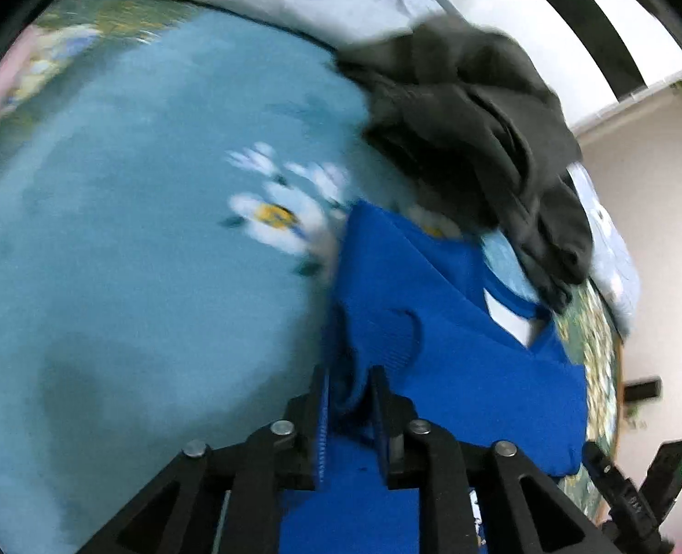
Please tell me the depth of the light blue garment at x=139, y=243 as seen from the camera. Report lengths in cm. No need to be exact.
approx. 13 cm
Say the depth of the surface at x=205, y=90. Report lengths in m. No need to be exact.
approx. 0.18 m
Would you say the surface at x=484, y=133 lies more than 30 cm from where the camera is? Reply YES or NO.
NO
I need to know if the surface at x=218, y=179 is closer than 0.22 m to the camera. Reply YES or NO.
YES
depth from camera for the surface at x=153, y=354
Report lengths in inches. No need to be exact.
approx. 5 in
